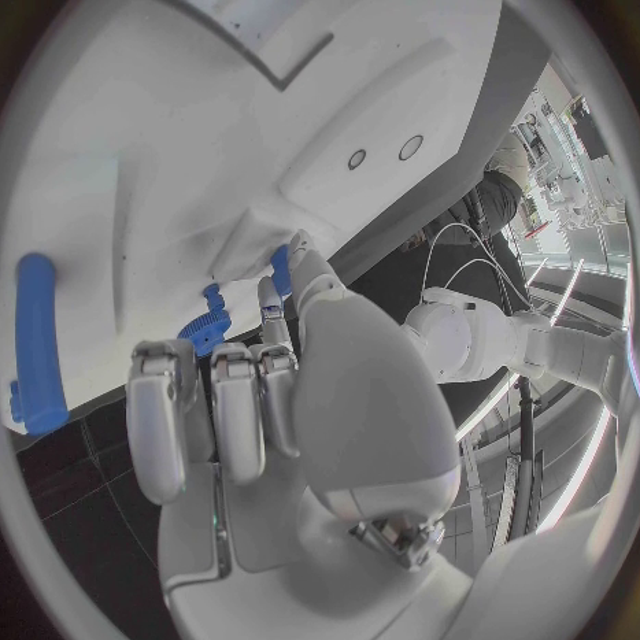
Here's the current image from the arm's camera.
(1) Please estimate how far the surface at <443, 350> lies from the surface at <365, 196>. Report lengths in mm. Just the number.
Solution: 161
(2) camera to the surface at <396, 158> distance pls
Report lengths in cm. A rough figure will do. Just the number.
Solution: 11
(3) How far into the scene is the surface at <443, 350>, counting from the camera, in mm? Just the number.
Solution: 188
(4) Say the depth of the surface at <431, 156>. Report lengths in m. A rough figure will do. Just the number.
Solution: 0.13
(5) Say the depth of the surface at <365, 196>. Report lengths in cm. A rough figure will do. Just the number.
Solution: 14
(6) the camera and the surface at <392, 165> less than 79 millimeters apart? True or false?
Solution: false
